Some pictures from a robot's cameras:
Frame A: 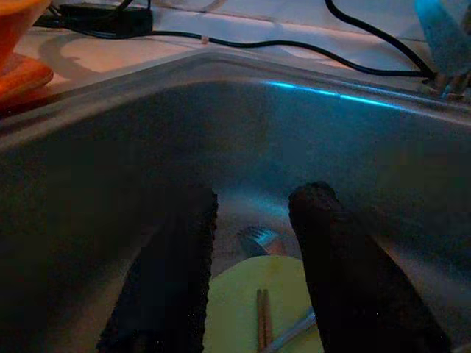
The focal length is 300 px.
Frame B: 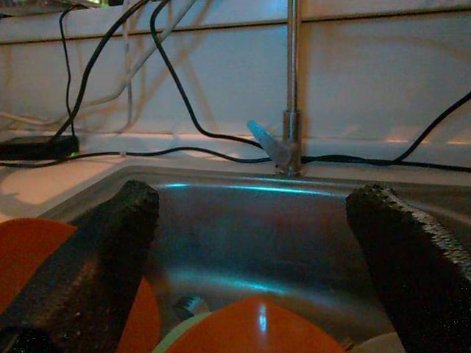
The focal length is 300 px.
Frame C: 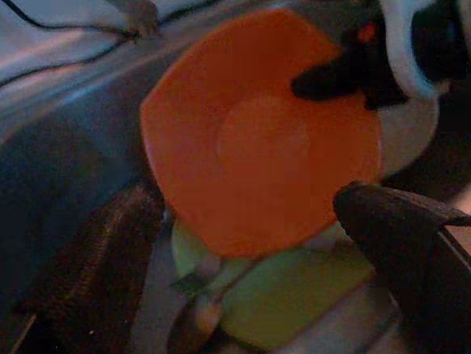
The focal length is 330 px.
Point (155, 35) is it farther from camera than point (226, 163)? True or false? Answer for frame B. False.
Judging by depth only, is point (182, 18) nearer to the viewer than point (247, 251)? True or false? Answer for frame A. False.
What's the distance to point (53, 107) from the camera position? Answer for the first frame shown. Point (53, 107) is at a depth of 21.3 cm.
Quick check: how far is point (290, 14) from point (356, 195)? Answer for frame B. The direct distance between point (290, 14) and point (356, 195) works out to 31.6 cm.
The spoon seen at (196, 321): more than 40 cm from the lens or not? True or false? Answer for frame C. False.
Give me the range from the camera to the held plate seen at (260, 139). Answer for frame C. The depth of the held plate seen at (260, 139) is 30.8 cm.
